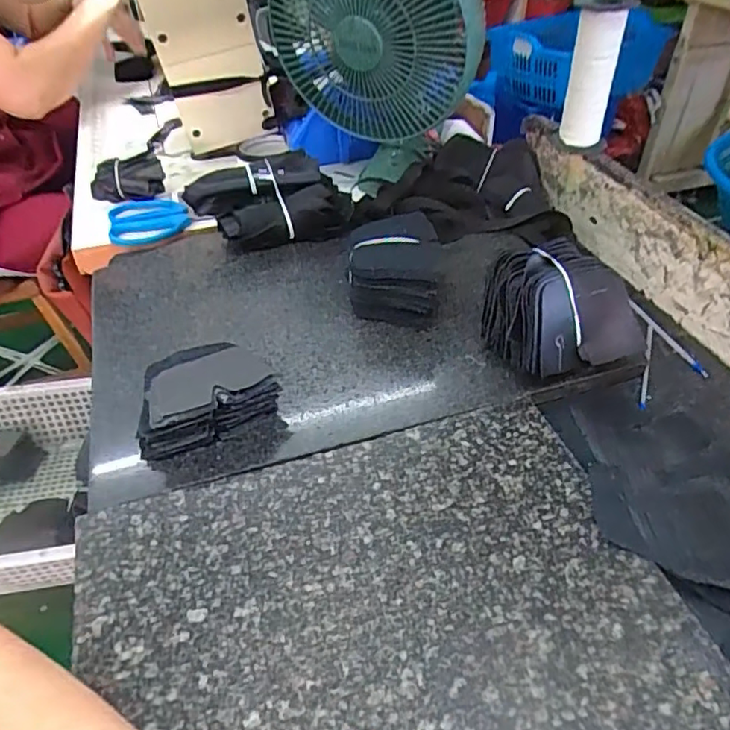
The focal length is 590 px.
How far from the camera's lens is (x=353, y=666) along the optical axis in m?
0.333

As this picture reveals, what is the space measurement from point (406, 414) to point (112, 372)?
0.850 feet

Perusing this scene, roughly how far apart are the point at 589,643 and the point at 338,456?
0.660 feet

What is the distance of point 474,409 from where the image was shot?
0.478m

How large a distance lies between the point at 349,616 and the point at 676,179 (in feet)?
8.233

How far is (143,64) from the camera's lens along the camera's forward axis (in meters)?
1.132

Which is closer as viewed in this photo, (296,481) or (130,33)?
(296,481)

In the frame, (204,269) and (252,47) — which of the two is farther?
(252,47)

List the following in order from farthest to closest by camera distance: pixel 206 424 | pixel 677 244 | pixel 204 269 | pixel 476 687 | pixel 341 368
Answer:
pixel 204 269
pixel 677 244
pixel 341 368
pixel 206 424
pixel 476 687

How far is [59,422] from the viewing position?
106.3 centimetres

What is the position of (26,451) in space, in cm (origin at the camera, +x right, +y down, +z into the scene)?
(-58.9, 15.0, 104.1)

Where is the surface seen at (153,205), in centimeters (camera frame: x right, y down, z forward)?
(-26.7, -20.2, 74.9)

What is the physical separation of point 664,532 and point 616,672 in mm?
106

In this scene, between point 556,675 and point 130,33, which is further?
point 130,33

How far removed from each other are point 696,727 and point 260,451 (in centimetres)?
31.3

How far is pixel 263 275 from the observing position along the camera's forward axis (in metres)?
0.628

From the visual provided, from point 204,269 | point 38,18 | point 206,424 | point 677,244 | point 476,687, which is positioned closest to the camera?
point 476,687

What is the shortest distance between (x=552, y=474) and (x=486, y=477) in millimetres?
48

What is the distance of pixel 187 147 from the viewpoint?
881mm

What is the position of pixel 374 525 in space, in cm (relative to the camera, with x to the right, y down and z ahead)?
(0.7, 10.7, 40.0)

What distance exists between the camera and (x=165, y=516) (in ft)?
1.336

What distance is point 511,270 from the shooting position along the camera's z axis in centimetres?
50.7

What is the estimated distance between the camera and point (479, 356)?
0.527 m
